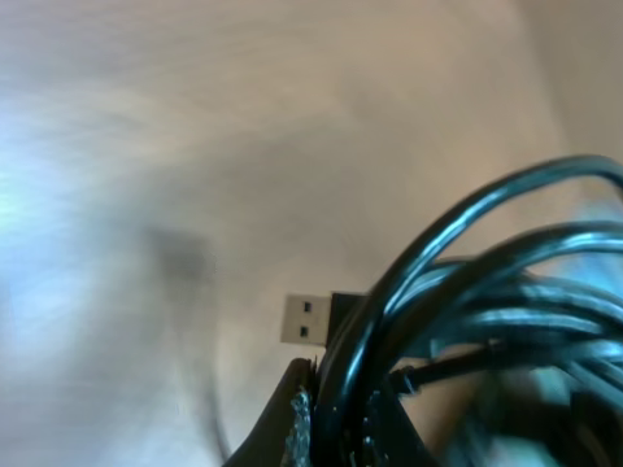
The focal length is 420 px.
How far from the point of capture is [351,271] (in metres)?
0.34

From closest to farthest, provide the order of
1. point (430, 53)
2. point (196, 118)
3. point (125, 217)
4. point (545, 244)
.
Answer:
1. point (545, 244)
2. point (125, 217)
3. point (196, 118)
4. point (430, 53)

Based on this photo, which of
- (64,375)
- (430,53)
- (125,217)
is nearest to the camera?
(64,375)

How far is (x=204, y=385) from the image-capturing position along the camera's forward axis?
253mm

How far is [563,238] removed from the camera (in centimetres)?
10.2

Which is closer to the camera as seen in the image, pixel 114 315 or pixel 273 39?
pixel 114 315

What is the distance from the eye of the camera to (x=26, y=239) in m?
0.21

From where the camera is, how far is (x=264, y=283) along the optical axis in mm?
289

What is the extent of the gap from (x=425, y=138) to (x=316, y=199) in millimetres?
177

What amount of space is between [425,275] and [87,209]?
0.19 metres

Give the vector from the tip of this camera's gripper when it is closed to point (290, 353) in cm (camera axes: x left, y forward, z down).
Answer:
(2.1, 20.0, 5.0)

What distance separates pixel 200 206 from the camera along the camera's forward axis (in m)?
0.27

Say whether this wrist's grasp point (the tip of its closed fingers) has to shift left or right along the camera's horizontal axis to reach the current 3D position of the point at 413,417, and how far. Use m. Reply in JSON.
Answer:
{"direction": "right", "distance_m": 0.083}

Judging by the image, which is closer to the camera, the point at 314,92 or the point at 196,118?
the point at 196,118

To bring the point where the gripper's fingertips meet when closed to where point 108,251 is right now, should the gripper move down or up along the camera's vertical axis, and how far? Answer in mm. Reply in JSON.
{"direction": "up", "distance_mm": 25}

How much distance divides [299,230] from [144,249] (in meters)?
0.11

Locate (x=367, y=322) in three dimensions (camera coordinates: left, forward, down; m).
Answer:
(-0.013, 0.094, 0.020)

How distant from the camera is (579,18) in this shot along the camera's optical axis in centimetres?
66.0

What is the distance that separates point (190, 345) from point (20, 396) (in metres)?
0.08

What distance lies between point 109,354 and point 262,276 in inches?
4.02

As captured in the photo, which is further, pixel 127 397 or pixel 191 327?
pixel 191 327

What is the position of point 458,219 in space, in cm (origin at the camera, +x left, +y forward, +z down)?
(-3.6, 10.2, -0.3)

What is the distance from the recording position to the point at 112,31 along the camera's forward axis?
0.818ft

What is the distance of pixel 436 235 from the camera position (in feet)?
0.33

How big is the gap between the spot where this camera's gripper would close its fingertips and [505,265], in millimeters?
50

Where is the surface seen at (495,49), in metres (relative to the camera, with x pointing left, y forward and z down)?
(-0.266, 0.590, -0.266)

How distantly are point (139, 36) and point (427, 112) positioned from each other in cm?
30.0
